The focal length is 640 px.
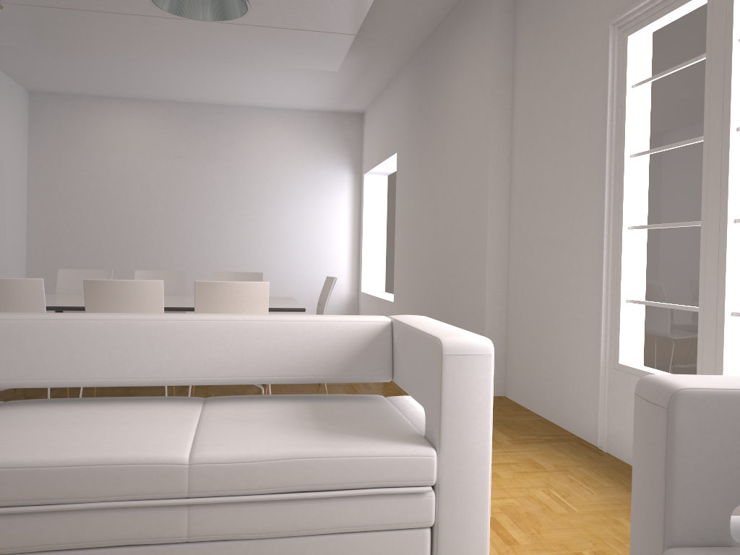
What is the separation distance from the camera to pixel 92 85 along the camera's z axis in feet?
30.6

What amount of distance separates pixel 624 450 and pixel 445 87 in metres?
3.96

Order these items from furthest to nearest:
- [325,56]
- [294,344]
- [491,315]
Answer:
1. [325,56]
2. [491,315]
3. [294,344]

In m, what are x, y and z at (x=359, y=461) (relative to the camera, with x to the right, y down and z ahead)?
(-0.03, 0.60, 1.94)

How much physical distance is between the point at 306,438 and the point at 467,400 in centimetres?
52

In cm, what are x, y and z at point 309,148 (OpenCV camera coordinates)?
(-100, -191, 1060)

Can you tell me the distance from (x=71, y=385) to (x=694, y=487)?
2058 mm

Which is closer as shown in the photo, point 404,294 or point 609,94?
point 609,94

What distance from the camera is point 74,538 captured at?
1795 millimetres

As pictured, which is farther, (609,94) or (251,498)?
(609,94)

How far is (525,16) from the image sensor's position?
493 cm

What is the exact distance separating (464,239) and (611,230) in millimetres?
2047

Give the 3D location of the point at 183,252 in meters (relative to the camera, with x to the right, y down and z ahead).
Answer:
(-2.99, -0.18, 10.24)

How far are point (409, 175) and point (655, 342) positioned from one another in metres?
4.60

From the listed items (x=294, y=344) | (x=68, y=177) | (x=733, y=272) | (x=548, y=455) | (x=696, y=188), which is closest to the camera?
(x=294, y=344)

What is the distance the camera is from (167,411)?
232 centimetres

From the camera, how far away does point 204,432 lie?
2.08 metres

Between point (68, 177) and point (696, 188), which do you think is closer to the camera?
point (696, 188)

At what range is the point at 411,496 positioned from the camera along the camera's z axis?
1984 millimetres

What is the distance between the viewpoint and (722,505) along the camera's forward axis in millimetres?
1388

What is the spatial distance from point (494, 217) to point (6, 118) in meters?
7.32

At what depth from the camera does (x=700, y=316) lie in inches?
117

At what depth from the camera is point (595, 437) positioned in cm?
384
